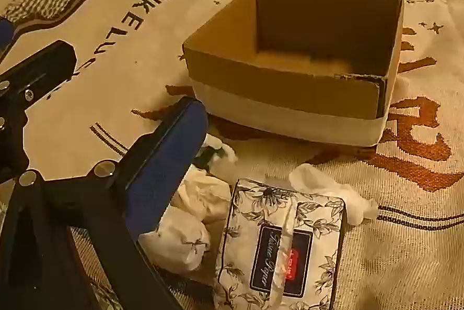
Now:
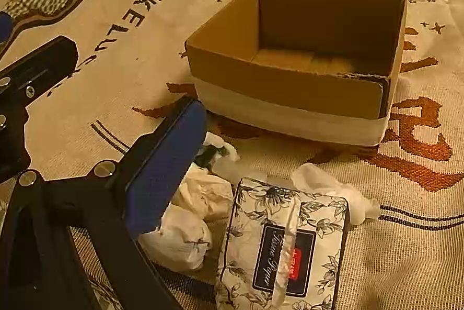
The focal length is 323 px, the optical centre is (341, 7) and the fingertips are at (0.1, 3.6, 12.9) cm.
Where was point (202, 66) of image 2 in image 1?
[200, 68]
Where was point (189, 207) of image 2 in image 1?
[188, 208]
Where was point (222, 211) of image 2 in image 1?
[220, 212]
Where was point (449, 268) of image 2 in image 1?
[447, 269]
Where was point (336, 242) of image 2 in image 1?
[333, 242]
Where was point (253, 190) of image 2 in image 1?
[250, 191]
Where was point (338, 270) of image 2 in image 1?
[335, 270]
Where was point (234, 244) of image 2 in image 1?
[231, 245]
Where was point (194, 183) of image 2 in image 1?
[192, 185]
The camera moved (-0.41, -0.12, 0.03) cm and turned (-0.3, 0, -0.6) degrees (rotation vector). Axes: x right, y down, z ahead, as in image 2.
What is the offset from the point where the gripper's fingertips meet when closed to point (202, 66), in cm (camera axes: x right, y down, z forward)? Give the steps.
Match in image 1: (200, 68)
Lens distortion: too large to triangulate
Estimated depth ~ 31.2 cm
Right of the camera ~ -14.5 cm
Down from the camera ~ 6.1 cm
Offset = (right, down, depth) - fingertips = (-14.5, 6.1, 31.2) - (0.1, 3.6, 12.9) = (-14.6, 2.5, 18.3) cm
Between the fingers? no
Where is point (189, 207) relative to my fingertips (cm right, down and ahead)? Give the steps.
Match in image 1: (188, 208)
Lens distortion: too large to triangulate
Estimated depth ~ 22.2 cm
Right of the camera ~ -13.4 cm
Down from the camera ~ 17.6 cm
Offset = (right, down, depth) - fingertips = (-13.4, 17.6, 22.2) - (0.1, 3.6, 12.9) = (-13.5, 14.0, 9.3) cm
Between the fingers? no
